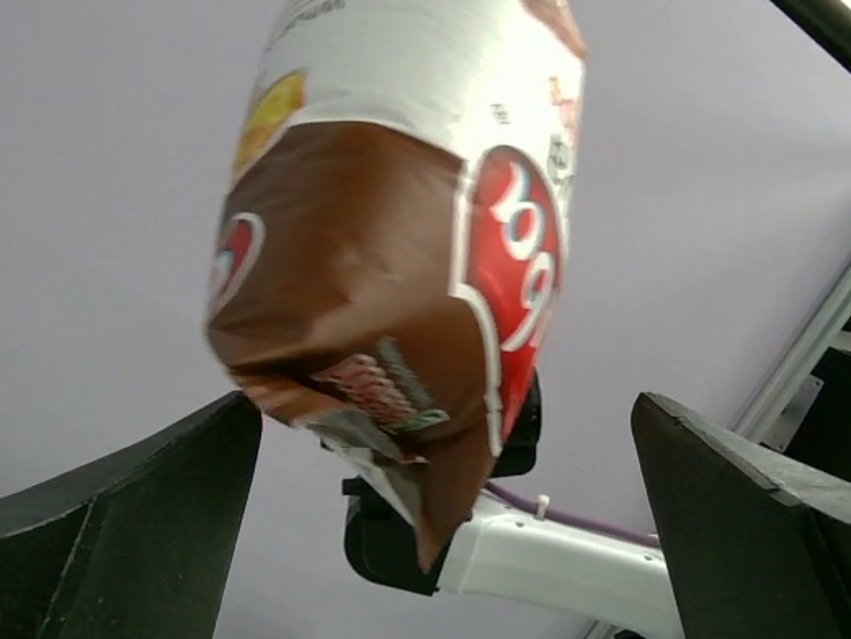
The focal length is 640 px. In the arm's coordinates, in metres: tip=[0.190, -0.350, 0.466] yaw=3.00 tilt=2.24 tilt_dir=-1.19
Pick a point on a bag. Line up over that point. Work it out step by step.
Bag: at (409, 244)
Spot straight below the gripper: (451, 413)
Gap right in the picture ≈ -0.026 m
Gap up in the picture ≈ -0.026 m, ignoring height (the point only appears above the landing spot because of the viewpoint)
Picture right, in the arm's axes = (cos(yaw), sin(yaw)) = (cos(3.00), sin(3.00)) = (-0.990, 0.141)
Picture up, in the arm's axes = (-sin(yaw), cos(yaw)) = (-0.141, -0.990)
Move = gap right × picture right + gap up × picture up = -0.026 × (-0.990, 0.141) + (-0.026) × (-0.141, -0.990) = (0.029, 0.022) m
New position = tip + move = (0.190, -0.350) + (0.029, 0.022) = (0.219, -0.328) m
Length of the move = √(0.029² + 0.022²) = 0.036 m
Lined up before the move (within 0.02 m)? 0.036 ≥ 0.02, so no
